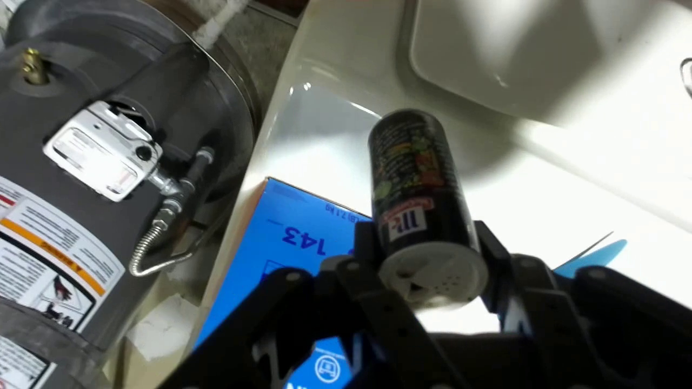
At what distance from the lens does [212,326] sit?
0.877ft

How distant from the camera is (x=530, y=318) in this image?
3.68 inches

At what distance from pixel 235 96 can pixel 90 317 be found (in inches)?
19.92

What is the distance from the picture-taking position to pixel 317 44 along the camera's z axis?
30.6 cm

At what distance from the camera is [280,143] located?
364mm

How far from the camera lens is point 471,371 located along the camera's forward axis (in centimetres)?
8.5

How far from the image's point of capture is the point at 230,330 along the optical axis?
9.5cm

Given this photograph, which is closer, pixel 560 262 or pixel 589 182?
pixel 589 182

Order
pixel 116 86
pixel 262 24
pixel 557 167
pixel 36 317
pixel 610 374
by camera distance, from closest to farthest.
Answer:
pixel 610 374
pixel 557 167
pixel 36 317
pixel 116 86
pixel 262 24

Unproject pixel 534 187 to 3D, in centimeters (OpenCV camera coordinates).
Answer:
(16.6, -0.9, 35.7)

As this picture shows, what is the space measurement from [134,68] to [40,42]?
16.2 centimetres

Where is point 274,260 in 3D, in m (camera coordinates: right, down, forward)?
(-0.061, 0.051, 0.323)

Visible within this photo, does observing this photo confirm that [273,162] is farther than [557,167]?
Yes

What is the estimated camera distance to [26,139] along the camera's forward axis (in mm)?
567

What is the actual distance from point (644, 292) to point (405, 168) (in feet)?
0.29

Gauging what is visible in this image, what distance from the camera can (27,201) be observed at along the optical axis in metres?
0.53

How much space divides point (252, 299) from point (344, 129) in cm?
25.2
